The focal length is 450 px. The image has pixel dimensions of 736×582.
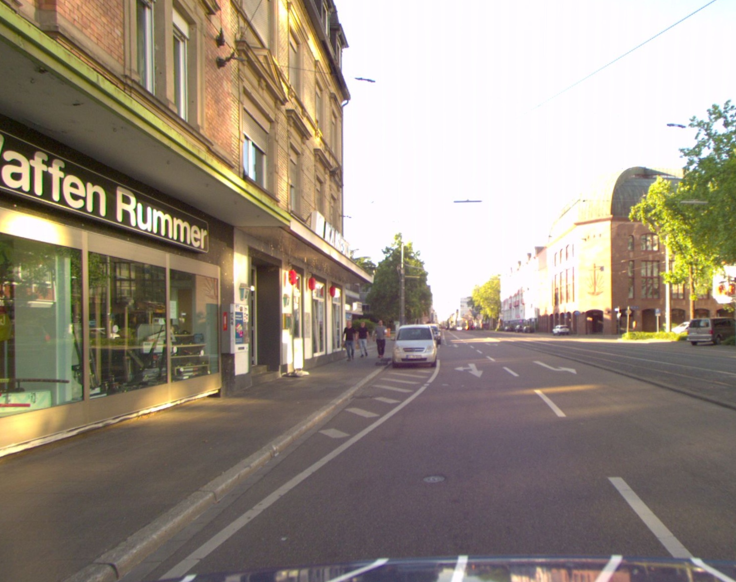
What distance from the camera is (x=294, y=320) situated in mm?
15347

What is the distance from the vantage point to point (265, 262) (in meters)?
12.9

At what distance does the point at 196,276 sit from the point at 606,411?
26.3ft

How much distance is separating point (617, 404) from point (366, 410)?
5.01m

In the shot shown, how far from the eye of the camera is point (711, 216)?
103 feet

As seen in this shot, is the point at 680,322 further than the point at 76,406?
Yes

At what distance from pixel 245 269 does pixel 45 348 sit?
212 inches

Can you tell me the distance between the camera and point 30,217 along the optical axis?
5.96 metres

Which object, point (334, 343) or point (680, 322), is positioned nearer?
point (334, 343)

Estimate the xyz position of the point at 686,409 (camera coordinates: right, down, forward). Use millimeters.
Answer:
(5685, 2098, 6981)

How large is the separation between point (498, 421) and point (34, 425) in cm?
604

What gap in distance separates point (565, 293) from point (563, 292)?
3.55 ft

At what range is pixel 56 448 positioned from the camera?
6.18 metres

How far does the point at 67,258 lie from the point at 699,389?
11.3 meters

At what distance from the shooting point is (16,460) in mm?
5629

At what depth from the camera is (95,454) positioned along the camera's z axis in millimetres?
6519

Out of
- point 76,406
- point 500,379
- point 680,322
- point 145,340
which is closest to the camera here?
point 76,406

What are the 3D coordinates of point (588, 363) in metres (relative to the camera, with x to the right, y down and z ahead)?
(8.12, 2.65, 15.25)

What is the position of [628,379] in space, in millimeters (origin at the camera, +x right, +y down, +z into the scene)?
(7001, 2351, 10858)

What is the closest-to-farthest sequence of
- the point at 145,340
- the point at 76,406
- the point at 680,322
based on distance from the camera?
the point at 76,406 < the point at 145,340 < the point at 680,322

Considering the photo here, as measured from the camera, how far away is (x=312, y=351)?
55.2ft

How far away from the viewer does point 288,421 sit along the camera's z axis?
26.8 feet

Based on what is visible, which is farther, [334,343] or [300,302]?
[334,343]
